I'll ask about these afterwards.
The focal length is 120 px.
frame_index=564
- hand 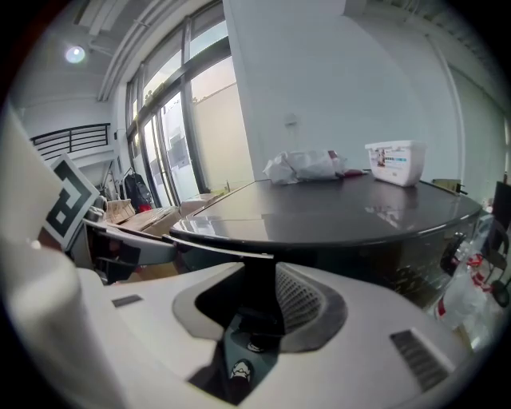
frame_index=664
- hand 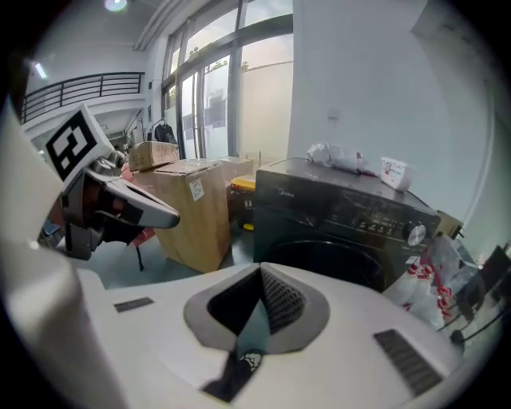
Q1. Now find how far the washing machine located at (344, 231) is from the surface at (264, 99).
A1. In the real scene, the surface at (264, 99) and the washing machine located at (344, 231) are separated by 66.1in, point to point.

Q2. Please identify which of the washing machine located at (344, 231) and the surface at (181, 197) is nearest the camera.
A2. In the depth comparison of the washing machine located at (344, 231) and the surface at (181, 197), the closer one is the washing machine located at (344, 231).

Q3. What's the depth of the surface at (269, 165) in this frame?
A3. The estimated depth of the surface at (269, 165) from the camera is 16.1in.

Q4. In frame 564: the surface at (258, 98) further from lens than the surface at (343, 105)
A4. yes

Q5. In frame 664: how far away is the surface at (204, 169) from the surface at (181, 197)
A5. The surface at (204, 169) lies at a distance from the surface at (181, 197) of about 7.4in.

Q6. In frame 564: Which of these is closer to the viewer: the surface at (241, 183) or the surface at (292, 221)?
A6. Of the two, the surface at (241, 183) and the surface at (292, 221), the one nearest the camera is the surface at (292, 221).

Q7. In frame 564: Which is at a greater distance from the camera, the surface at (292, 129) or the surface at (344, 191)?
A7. When the surface at (292, 129) and the surface at (344, 191) are compared by camera distance, the farther is the surface at (292, 129).

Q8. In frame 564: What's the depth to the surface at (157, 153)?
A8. In camera coordinates, the surface at (157, 153) has a depth of 68.8in.

